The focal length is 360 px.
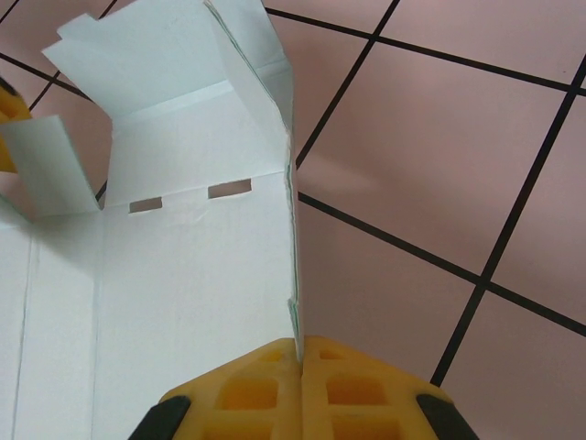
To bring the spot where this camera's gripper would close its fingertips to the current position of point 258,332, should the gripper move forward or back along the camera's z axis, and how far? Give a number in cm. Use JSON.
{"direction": "forward", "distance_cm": 3.0}

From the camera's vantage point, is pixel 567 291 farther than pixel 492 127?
No

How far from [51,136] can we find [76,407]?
0.112 metres

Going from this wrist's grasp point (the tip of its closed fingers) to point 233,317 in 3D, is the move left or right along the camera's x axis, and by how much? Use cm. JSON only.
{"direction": "left", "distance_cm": 2.3}

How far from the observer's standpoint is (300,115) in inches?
7.67

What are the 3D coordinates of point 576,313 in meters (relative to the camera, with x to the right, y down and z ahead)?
(0.108, 0.034, 0.136)

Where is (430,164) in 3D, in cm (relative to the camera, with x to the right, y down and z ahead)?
(6.4, -2.8, 16.8)

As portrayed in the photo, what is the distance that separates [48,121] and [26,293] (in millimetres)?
74

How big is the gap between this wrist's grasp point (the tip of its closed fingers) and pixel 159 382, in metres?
0.065

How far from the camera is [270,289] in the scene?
0.407 ft

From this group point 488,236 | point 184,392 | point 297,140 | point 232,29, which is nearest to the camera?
point 184,392

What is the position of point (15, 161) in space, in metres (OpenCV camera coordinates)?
(-0.128, -0.029, 0.166)

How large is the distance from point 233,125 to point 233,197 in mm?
29

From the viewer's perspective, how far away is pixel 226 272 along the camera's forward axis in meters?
0.129

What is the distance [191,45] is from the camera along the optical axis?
132 millimetres

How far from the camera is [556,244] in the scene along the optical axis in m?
0.145

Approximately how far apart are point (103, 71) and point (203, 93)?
4.1 centimetres

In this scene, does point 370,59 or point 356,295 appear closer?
point 356,295

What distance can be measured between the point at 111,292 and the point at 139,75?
87mm

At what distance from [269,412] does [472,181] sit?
0.141 meters

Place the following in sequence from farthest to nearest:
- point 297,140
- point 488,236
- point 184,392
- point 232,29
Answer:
point 297,140 > point 488,236 > point 232,29 > point 184,392

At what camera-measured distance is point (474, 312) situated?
0.474 ft

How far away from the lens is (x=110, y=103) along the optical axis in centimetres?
15.6

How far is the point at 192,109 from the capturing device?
14.7cm

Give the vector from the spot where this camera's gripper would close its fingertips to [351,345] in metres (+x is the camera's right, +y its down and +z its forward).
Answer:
(0.023, 0.017, 0.059)

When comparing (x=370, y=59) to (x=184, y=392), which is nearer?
(x=184, y=392)

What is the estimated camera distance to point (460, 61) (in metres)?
0.182
